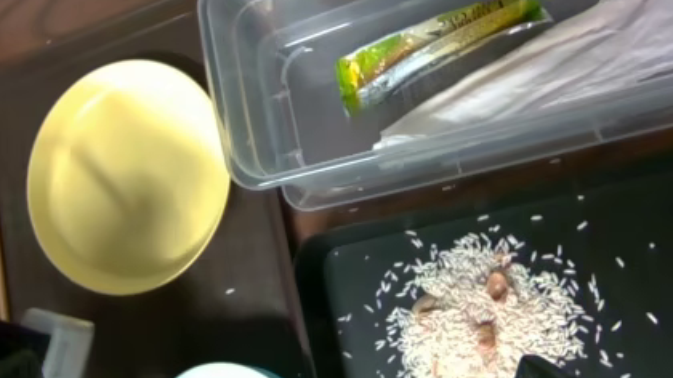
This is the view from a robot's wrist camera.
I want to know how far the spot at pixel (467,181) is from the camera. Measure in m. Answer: 0.356
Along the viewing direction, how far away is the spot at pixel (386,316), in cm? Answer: 35.4
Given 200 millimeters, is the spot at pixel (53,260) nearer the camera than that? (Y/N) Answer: N
